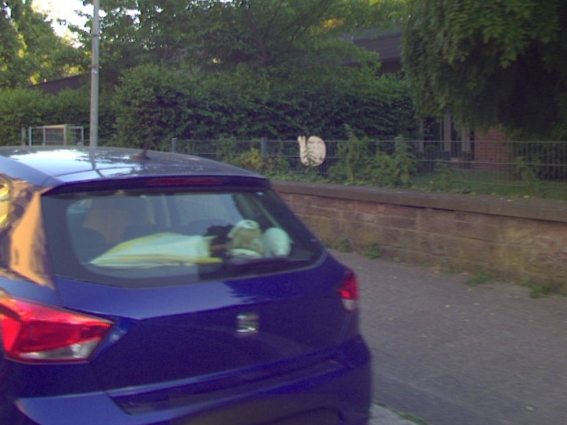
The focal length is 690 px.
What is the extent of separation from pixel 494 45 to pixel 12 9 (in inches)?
1104

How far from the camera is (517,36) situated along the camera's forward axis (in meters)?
5.66

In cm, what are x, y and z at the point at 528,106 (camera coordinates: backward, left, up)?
(-1019, -343, 149)

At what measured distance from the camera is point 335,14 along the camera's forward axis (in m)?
13.9

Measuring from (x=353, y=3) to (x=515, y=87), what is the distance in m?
9.09

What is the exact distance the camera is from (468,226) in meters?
6.37

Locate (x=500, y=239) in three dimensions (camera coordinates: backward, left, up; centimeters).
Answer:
(-614, -179, -19)

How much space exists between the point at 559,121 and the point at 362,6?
471 cm

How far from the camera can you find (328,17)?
14012mm

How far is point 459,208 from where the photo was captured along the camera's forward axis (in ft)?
21.2

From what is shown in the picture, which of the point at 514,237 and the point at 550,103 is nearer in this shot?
the point at 514,237

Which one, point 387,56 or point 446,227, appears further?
point 387,56

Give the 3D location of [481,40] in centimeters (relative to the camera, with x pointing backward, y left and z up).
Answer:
(-619, -171, 148)

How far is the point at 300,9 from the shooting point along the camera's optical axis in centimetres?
1606

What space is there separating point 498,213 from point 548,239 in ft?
1.46

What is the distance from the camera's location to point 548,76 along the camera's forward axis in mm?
9962

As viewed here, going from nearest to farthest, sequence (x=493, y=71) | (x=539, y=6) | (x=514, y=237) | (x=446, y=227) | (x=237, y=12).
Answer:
1. (x=539, y=6)
2. (x=514, y=237)
3. (x=446, y=227)
4. (x=493, y=71)
5. (x=237, y=12)

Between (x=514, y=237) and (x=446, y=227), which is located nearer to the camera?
(x=514, y=237)

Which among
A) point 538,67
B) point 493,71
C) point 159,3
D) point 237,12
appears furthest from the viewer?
point 237,12

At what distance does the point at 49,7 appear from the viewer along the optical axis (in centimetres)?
7483

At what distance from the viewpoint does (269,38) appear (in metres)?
14.2

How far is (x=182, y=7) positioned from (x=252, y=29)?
1549mm

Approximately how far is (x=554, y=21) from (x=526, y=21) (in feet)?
1.21
